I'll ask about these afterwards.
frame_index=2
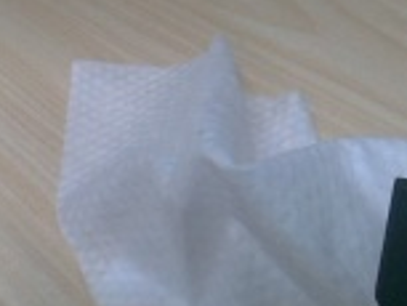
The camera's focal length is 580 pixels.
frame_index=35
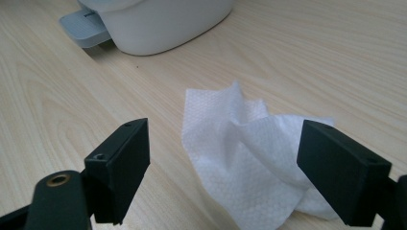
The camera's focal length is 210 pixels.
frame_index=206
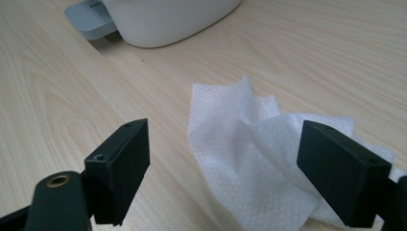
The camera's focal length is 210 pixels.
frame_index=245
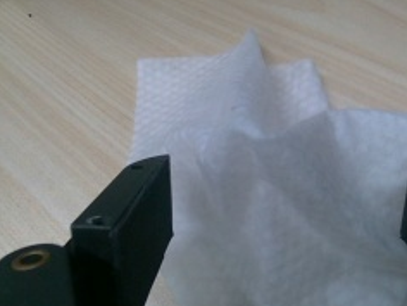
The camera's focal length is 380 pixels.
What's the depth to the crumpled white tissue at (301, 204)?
109 millimeters.
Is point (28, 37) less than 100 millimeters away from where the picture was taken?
No.
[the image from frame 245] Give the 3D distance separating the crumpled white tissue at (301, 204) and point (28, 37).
146 millimeters.
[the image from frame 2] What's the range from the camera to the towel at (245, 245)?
133 millimeters.
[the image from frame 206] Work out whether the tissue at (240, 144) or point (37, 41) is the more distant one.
Point (37, 41).
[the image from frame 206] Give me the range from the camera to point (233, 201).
127 millimeters.
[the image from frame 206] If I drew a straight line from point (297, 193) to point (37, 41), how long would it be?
319 millimeters.
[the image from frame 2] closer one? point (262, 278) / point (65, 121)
Point (262, 278).
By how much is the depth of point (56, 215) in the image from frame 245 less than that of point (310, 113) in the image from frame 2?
43 millimeters.
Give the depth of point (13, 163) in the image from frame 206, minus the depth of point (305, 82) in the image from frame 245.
26 millimeters.
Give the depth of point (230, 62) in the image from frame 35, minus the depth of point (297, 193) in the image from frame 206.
99 millimeters.
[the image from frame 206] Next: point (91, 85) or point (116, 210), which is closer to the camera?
Point (116, 210).
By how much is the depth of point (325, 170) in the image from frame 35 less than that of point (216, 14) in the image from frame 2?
122 millimeters.
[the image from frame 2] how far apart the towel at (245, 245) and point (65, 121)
71 millimeters.
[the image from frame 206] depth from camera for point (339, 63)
191 millimeters.
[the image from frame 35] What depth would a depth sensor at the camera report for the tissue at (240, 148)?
141 millimeters.
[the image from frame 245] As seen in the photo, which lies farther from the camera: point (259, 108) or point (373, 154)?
Point (259, 108).
